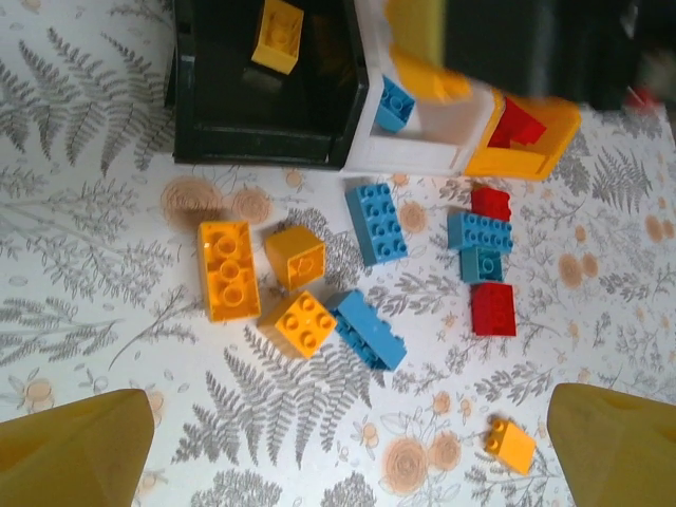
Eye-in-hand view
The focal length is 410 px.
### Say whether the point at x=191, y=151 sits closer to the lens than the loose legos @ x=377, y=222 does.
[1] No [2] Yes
[2] Yes

